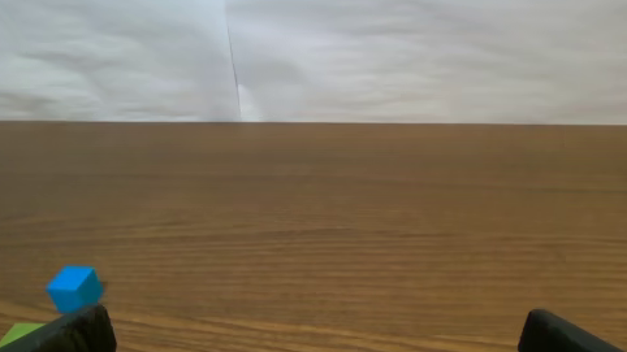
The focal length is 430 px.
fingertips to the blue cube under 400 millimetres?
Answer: yes
